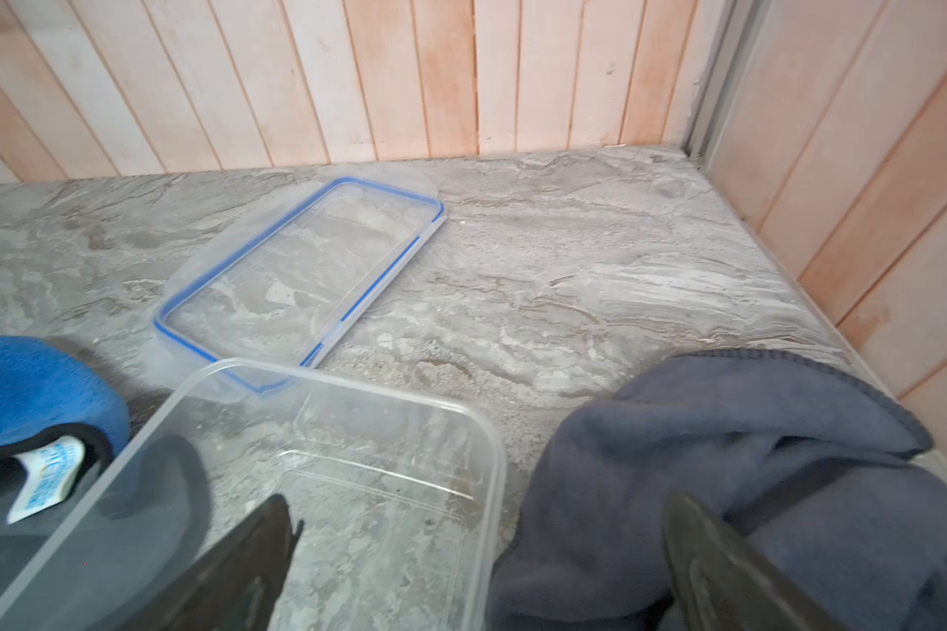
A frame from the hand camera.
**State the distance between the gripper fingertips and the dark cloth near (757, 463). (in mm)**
128

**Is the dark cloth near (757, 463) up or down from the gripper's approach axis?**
down

